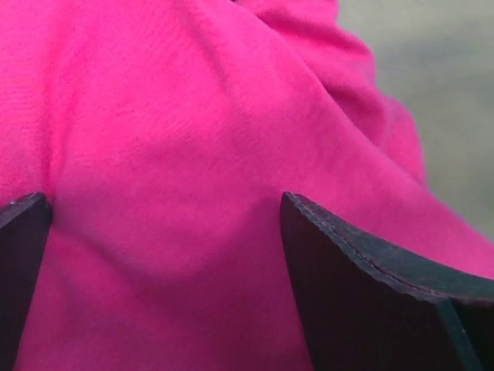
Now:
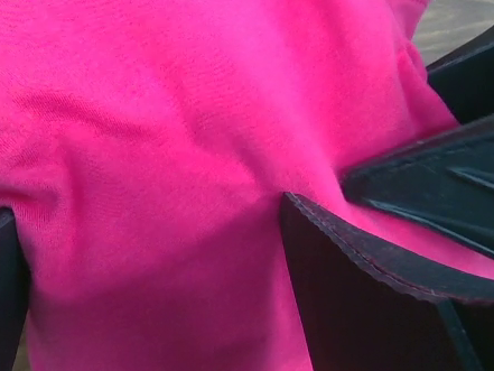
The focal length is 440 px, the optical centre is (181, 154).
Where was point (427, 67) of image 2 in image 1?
moved
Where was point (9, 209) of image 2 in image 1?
on the gripper
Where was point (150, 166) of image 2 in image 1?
out of view
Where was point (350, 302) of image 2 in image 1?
on the gripper
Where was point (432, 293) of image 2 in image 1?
on the gripper
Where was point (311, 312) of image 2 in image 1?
on the gripper
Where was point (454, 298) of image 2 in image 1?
on the gripper
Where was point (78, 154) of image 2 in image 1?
out of view
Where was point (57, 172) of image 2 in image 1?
out of view
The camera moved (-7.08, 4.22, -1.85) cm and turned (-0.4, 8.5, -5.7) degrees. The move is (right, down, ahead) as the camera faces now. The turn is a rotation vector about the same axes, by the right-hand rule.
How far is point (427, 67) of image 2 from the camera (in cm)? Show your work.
Match in image 1: it moved, so can't triangulate
Estimated depth ≈ 18.4 cm
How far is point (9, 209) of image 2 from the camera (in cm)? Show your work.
Match in image 1: it moves with the camera, so can't triangulate
Estimated depth ≈ 12.5 cm
